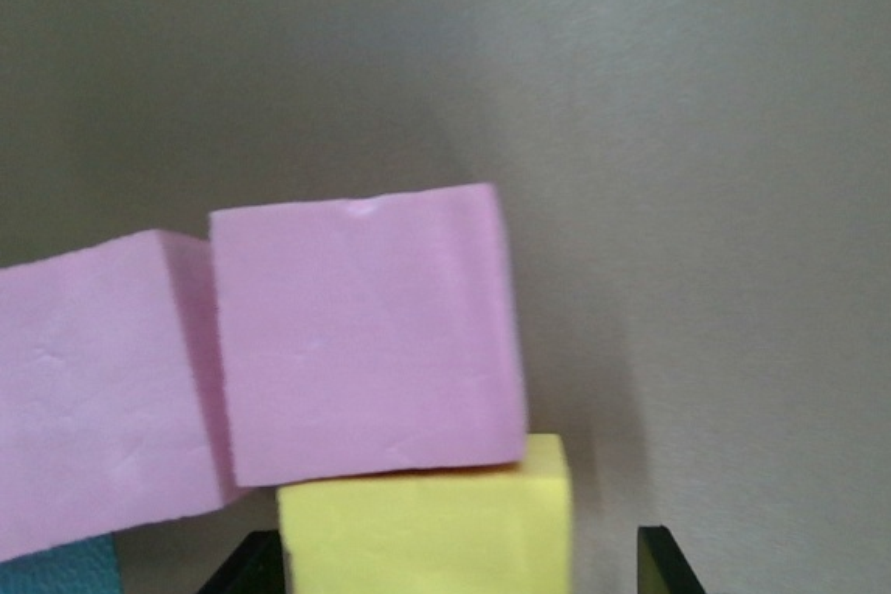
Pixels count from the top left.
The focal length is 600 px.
Q1. For this image, determine the depth of the partly hidden light blue block @ <59, 593>. Give it in inches. Tell me briefly.
A1. 6.2 inches.

Q2. Is moving up or moving down in the wrist cam view what aims the gripper at the partly hidden light blue block @ <59, 593>? Answer in a sentence.
A2. Move down in the image.

Q3. What lateral offset do the fingertips have to make up to be aligned with the pink block @ <367, 310>, in inches? Tell me briefly.
A3. Roughly 0.7 inches to the left for the pink block @ <367, 310>.

Q4. How far away does the yellow block @ <433, 574> sit from the point where this was shot, in inches? Tell me briefly.
A4. Approximately 4.9 inches.

Q5. Does the partly hidden light blue block @ <59, 593> lie left or right of the jaws? Tell me briefly.
A5. Left for the partly hidden light blue block @ <59, 593>.

